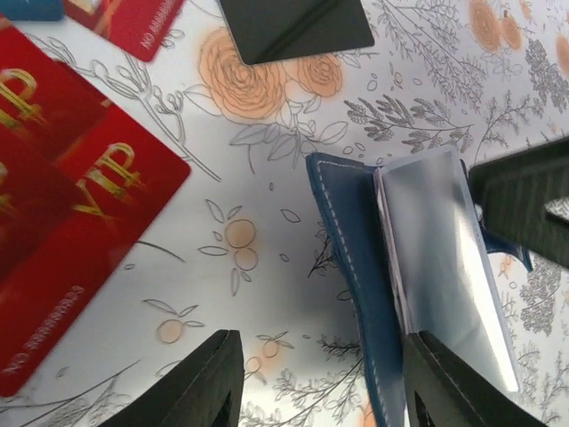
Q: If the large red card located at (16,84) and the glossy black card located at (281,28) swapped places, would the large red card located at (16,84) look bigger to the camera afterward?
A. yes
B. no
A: B
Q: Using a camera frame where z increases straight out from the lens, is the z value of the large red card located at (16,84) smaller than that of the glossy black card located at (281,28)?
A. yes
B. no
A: A
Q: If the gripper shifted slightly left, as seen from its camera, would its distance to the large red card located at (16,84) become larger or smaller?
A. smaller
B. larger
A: A
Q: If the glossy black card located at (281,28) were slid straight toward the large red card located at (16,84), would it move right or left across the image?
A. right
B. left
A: B
